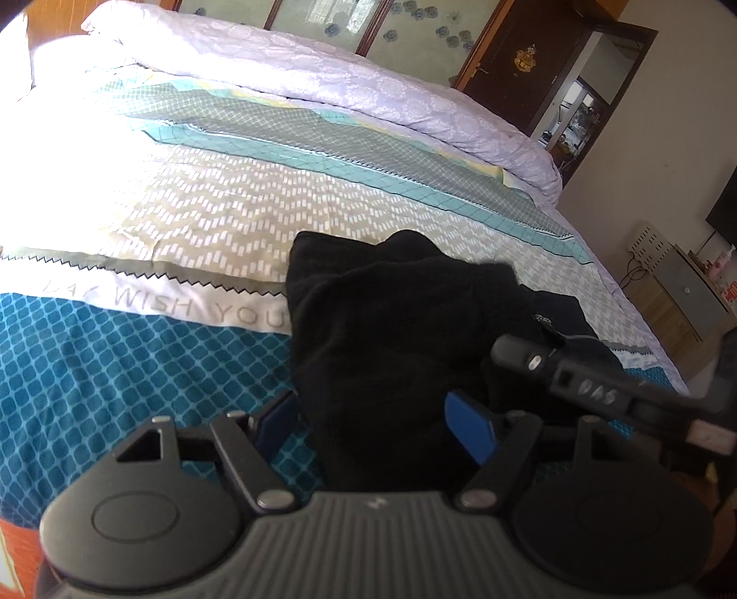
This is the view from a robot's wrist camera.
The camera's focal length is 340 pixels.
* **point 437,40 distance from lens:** 1599 mm
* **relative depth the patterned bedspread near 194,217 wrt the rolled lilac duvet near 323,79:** -531 mm
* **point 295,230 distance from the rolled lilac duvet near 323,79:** 791 mm
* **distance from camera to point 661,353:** 589 mm
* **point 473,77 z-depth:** 1842 mm
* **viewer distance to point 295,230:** 353 mm
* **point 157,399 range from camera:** 167 mm
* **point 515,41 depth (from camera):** 1666 mm
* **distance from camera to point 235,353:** 212 mm
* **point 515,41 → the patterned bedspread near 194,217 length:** 2581 mm
